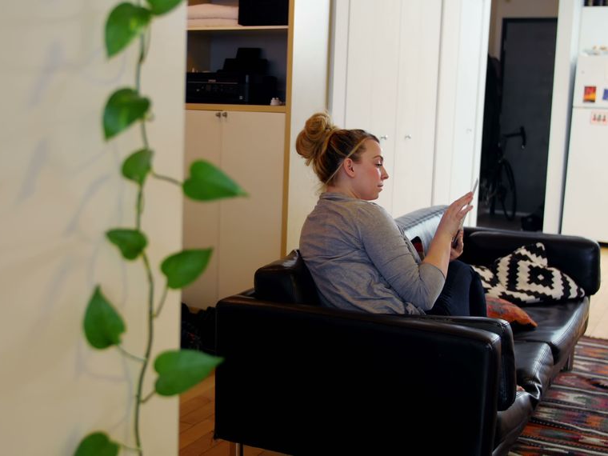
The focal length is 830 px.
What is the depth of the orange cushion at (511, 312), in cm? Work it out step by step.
Edges: (486, 303), (536, 325)
Actual span ≈ 20.6 cm
Span in the image = √((536 − 486)² + (325 − 303)²) = 55 px
Depth = focal length × actual span / span in the image = 830 × 20.6 / 55 = 310.9 cm
